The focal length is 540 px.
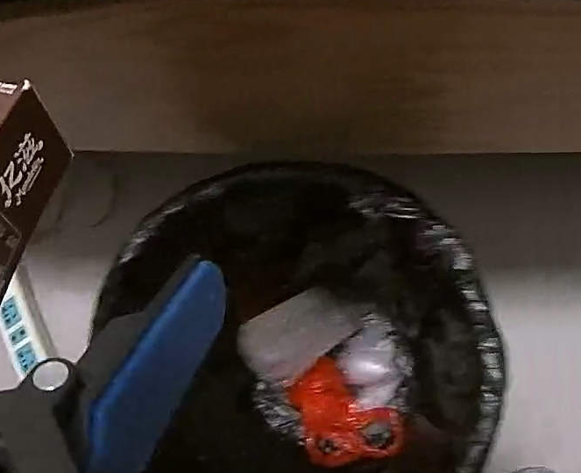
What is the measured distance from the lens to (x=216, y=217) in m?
0.406

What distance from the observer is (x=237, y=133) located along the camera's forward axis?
365mm

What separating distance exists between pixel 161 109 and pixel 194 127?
3.0cm

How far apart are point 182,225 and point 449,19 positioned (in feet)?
0.823

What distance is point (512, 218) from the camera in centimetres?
58.3

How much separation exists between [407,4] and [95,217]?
0.587 meters

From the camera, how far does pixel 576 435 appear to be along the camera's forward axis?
507mm

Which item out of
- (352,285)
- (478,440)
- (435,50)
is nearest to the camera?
(435,50)

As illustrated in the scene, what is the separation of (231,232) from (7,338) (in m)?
0.441

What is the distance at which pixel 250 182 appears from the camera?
1.258 ft

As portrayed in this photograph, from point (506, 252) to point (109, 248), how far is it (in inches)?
19.33

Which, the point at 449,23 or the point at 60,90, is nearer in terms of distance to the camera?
the point at 449,23

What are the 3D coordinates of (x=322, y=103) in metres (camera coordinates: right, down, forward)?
(0.018, -0.077, 0.310)

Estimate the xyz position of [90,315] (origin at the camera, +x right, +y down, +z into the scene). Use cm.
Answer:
(-26.2, 11.0, 66.7)

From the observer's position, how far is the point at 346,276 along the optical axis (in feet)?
1.530

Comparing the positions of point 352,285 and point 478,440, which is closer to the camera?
point 478,440

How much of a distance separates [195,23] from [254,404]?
1.158ft

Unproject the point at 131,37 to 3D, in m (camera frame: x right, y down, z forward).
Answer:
(-0.087, -0.096, 0.261)

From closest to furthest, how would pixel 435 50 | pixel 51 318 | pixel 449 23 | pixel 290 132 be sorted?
pixel 449 23 < pixel 435 50 < pixel 290 132 < pixel 51 318

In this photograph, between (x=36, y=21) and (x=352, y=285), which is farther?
(x=352, y=285)

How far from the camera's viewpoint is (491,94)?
278 mm

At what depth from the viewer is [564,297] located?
1.795 ft

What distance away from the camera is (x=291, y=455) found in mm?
470
